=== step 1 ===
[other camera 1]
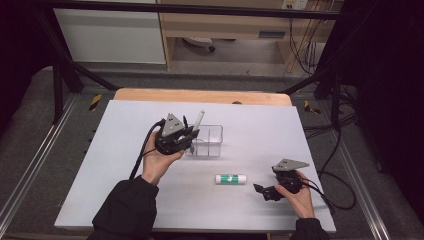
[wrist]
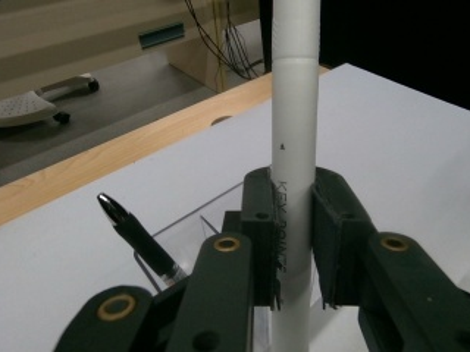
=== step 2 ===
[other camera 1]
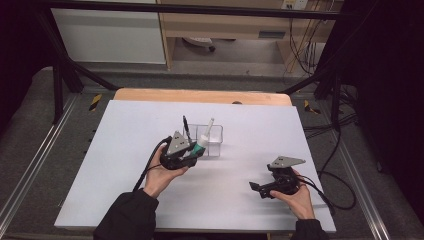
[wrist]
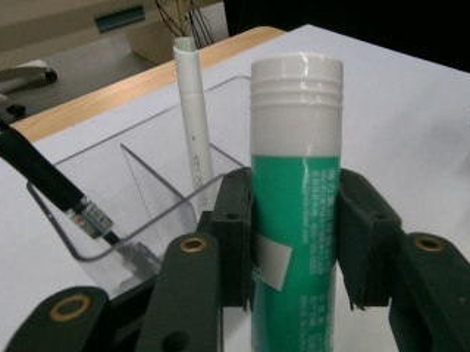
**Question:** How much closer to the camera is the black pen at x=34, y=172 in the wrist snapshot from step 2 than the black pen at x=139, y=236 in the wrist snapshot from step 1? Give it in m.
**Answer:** 0.030 m

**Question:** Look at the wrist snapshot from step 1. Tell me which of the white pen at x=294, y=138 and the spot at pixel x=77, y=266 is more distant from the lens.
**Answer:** the spot at pixel x=77, y=266

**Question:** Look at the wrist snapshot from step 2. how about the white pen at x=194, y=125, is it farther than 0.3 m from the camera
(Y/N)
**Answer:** N

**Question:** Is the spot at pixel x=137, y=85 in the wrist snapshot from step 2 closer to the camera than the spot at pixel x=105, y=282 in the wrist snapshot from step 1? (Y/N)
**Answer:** N

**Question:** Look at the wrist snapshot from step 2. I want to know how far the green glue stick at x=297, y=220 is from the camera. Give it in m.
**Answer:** 0.077 m

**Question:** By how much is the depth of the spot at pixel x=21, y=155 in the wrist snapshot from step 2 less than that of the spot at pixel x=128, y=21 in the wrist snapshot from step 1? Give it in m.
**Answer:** 1.234 m

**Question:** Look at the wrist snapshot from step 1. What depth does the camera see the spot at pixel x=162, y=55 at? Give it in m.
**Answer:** 2.274 m

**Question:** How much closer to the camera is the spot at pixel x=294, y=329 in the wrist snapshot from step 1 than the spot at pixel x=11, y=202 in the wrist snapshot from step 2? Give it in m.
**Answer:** 0.176 m

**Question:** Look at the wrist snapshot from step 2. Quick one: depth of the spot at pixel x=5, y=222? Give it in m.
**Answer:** 0.263 m

